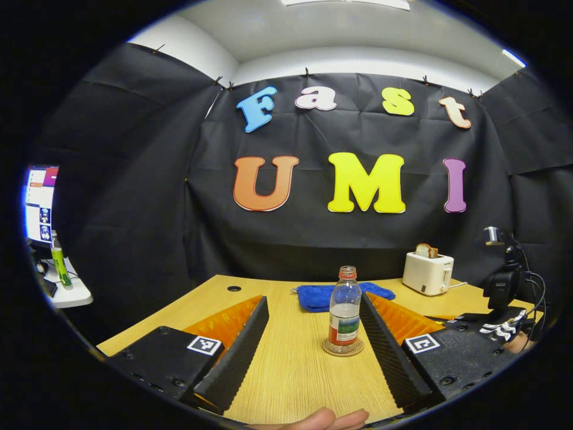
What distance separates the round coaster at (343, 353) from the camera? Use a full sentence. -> The depth at the round coaster at (343, 353) is 246 millimeters.
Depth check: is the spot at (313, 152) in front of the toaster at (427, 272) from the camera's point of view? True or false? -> false
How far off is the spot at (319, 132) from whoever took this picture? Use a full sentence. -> From the lens, the spot at (319, 132) is about 755 millimeters away.
